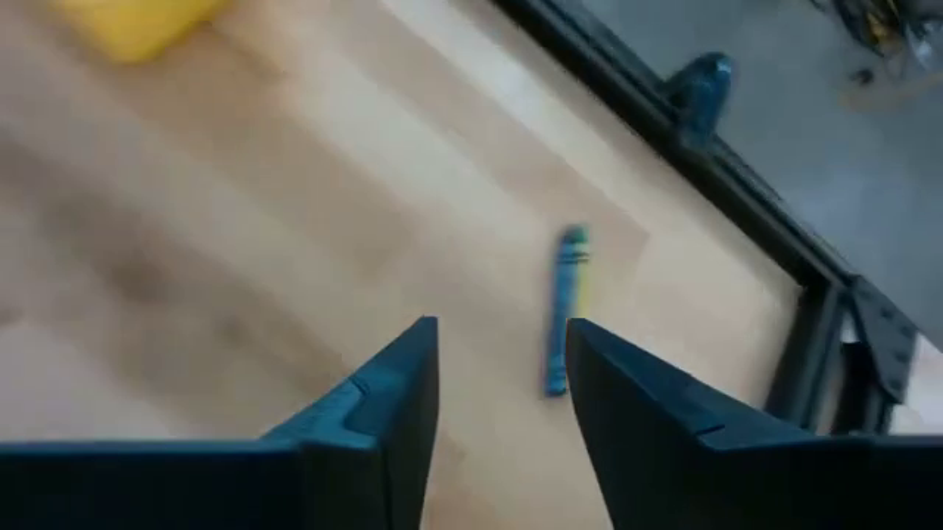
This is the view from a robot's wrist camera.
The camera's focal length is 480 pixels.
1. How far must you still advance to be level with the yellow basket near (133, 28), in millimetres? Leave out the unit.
110
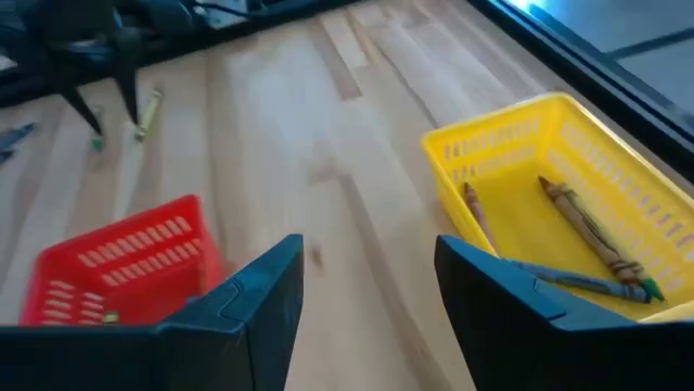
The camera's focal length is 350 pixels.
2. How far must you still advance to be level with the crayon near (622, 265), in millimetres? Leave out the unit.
91
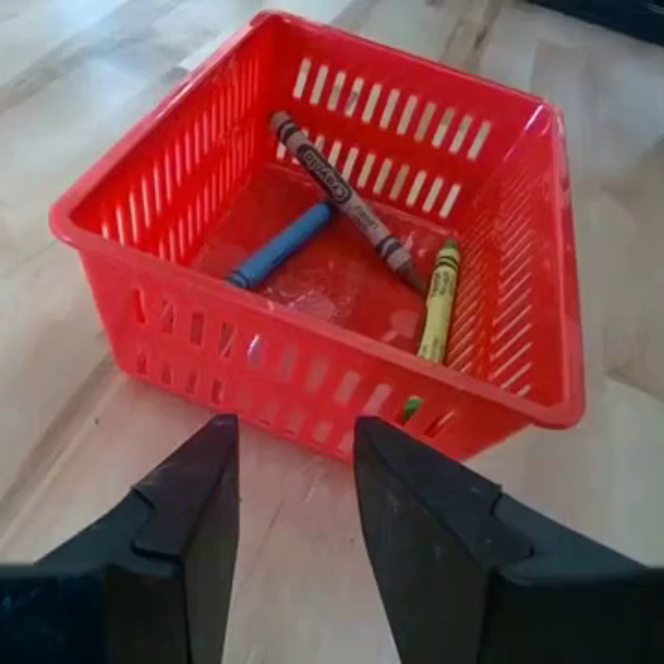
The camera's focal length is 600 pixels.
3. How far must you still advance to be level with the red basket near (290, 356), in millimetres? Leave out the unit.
20
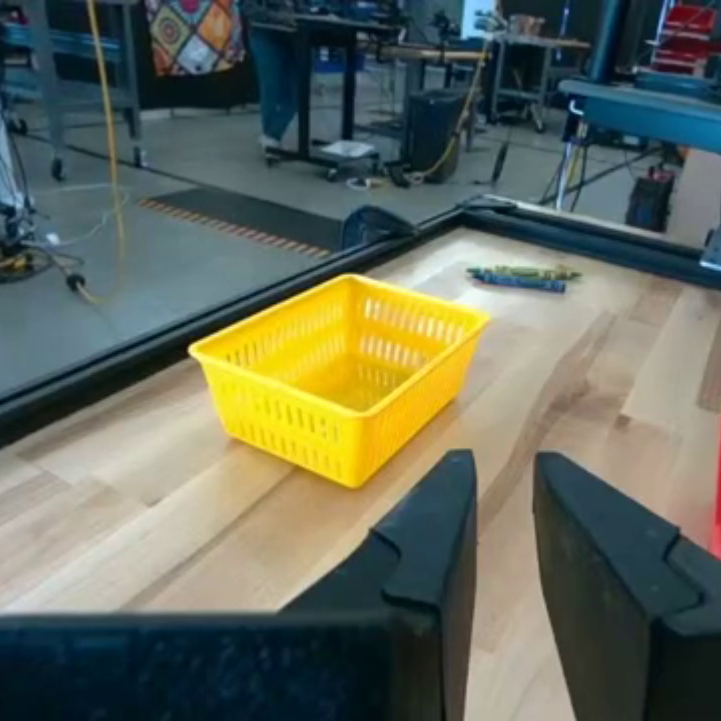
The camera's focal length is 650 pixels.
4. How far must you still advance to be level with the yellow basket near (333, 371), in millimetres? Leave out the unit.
316
